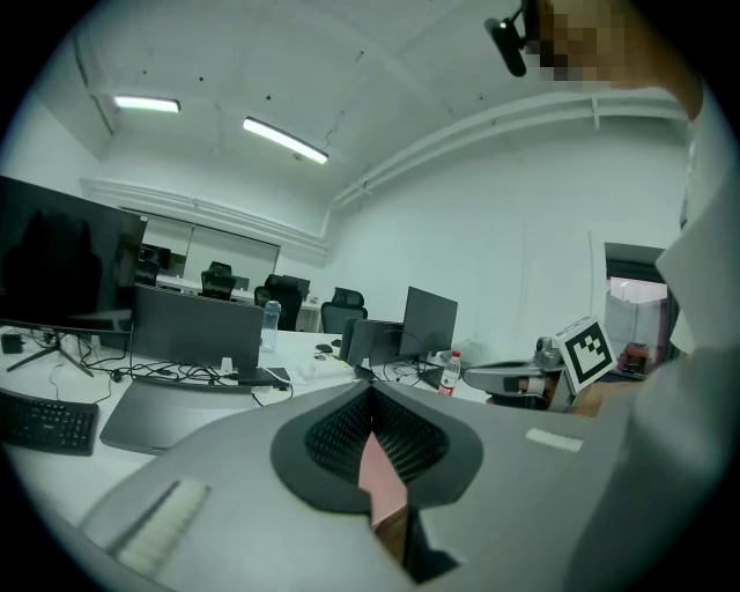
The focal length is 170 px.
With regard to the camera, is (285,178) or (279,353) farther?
(285,178)

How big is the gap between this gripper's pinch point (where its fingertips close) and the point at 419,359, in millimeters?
1096

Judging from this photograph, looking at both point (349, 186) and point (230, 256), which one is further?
point (230, 256)

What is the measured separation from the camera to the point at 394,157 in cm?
178.5

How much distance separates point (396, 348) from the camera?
97.1cm

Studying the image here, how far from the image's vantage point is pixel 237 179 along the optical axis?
2.398 m

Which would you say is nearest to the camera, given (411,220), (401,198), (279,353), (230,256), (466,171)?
(279,353)

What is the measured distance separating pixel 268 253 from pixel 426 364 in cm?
360.5

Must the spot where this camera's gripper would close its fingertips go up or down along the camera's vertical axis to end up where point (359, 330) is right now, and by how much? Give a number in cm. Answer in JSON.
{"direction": "down", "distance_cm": 11.8}

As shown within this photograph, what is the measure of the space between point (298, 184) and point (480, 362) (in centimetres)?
404.8

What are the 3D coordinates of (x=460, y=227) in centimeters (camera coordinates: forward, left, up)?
(154.4, -91.5, 66.6)

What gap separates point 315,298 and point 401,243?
2.444 meters

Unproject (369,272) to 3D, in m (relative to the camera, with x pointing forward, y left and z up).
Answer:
(2.564, -0.017, 0.327)

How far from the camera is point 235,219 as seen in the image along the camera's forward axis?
101.81 inches

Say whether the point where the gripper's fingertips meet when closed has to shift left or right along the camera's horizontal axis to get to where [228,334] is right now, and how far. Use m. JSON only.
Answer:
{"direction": "left", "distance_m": 0.494}

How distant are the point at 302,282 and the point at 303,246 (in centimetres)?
79.8

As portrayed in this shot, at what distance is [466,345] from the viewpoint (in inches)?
43.81

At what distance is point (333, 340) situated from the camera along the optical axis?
49.74 inches

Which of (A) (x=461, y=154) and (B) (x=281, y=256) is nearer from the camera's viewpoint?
(A) (x=461, y=154)

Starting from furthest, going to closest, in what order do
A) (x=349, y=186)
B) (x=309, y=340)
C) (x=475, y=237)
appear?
(x=349, y=186) > (x=475, y=237) > (x=309, y=340)

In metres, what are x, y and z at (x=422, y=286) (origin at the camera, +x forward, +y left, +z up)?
(1.797, -0.576, 0.086)

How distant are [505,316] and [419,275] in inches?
37.75

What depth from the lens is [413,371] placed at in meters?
0.929

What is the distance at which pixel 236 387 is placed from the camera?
0.409 m

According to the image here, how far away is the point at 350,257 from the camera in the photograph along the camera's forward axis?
3.054 m

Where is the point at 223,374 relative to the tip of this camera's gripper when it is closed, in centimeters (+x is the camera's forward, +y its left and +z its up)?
(36.0, 50.9, -22.4)

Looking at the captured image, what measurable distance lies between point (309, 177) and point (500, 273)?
3.676m
